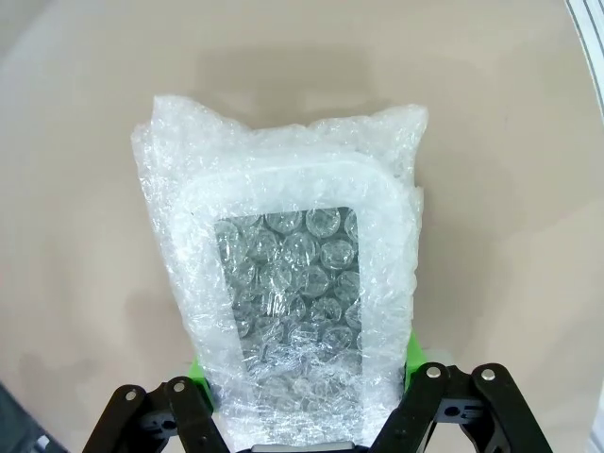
Operator: Please identify which of pixel 192,315 and pixel 48,397 is nearest the camera.
Robot: pixel 192,315
Operator: Please identify which of pixel 416,430 and pixel 182,333 is nearest the camera.
Robot: pixel 416,430
Operator: Please identify which of pixel 107,300 and pixel 495,189 is nearest the camera.
Robot: pixel 495,189
Operator: Let me know the depth of pixel 381,230. Report lengths in cm.
Robot: 9.6
Operator: How far apart, point to point, are pixel 182,333 and pixel 495,189, in cm?
Robot: 20.3
